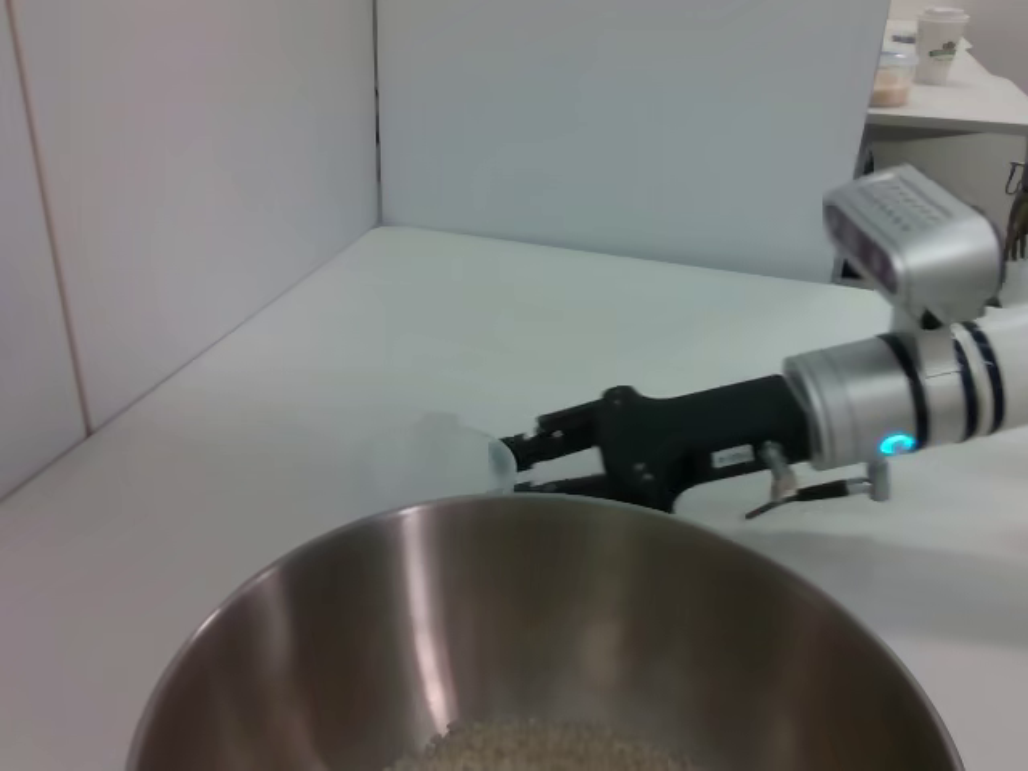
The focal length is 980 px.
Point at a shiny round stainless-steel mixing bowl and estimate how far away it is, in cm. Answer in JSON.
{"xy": [429, 617], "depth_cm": 35.7}
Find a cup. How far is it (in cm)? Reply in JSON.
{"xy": [937, 28], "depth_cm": 167.7}
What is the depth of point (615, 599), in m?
0.361
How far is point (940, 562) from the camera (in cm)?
48.1
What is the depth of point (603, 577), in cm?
36.2
